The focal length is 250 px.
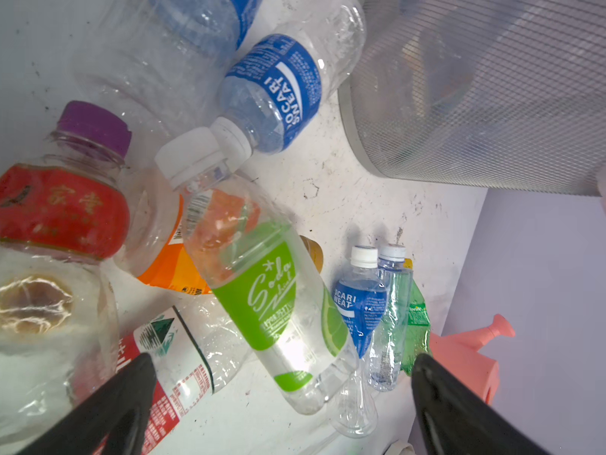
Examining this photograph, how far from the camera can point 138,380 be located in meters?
0.081

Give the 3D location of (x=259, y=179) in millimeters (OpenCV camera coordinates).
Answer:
(-41, -41, 229)

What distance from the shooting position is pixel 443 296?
0.608m

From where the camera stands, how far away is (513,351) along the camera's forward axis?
1.996ft

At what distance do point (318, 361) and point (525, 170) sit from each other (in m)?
0.212

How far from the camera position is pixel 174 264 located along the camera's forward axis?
159mm

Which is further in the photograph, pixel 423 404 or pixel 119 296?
pixel 119 296

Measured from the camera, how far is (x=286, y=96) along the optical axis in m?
0.163

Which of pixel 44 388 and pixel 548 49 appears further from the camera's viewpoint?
pixel 548 49

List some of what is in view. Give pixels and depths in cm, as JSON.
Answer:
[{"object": "green soda bottle", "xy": [274, 291], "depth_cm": 13.0}]

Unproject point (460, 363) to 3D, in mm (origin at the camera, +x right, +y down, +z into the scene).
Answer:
(282, 229, 486)

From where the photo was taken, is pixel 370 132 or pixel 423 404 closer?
pixel 423 404

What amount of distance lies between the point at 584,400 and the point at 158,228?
2.559 ft

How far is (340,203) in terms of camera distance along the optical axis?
1.024ft

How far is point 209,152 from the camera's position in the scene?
126 millimetres

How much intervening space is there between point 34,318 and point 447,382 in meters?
0.155

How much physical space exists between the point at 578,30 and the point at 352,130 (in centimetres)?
17.0

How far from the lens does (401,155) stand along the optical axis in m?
0.280
